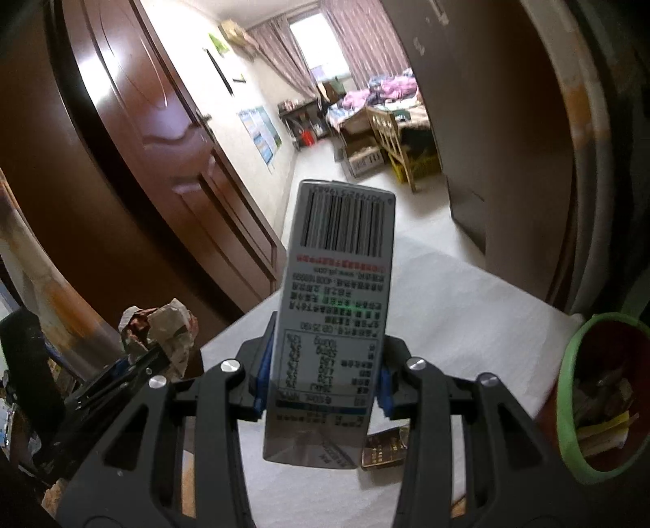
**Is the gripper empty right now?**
No, it's holding a box.

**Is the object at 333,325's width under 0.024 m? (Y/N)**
N.

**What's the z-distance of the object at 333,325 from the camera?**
0.082 m, roughly.

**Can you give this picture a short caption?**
A black gripper holds up a small box with a barcode above a white surface, with a bedroom beyond.

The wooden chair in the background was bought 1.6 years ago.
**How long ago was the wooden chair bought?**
1.6 years ago

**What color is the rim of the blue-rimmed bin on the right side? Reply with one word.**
Green

